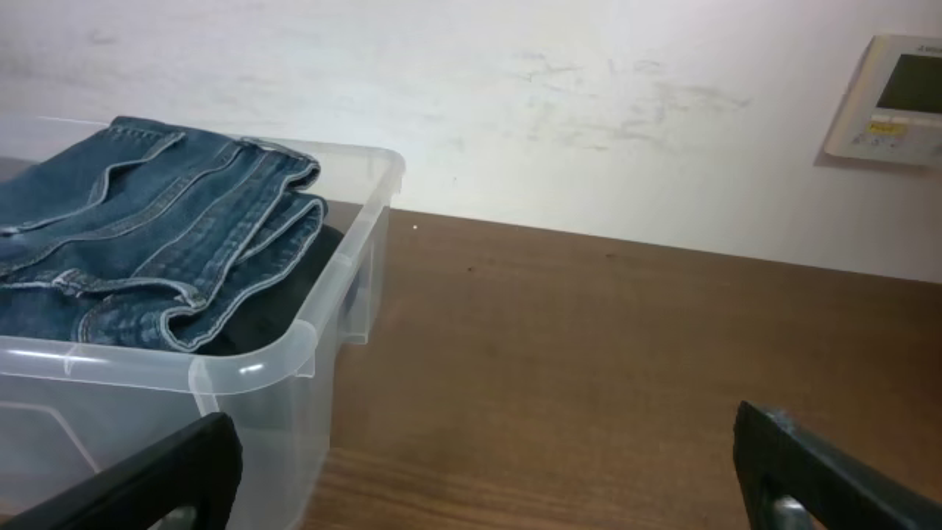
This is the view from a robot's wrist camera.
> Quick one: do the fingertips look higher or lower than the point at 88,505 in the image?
higher
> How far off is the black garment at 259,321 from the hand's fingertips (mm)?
194mm
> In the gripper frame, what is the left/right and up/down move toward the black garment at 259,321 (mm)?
left by 111mm, down by 63mm
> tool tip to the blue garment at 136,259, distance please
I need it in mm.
230mm
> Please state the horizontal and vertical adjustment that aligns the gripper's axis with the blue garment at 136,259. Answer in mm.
left by 172mm, down by 29mm
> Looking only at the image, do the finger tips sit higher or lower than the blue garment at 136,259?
lower
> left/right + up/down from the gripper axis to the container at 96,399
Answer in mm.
left by 143mm, down by 53mm
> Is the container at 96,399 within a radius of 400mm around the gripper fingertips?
yes
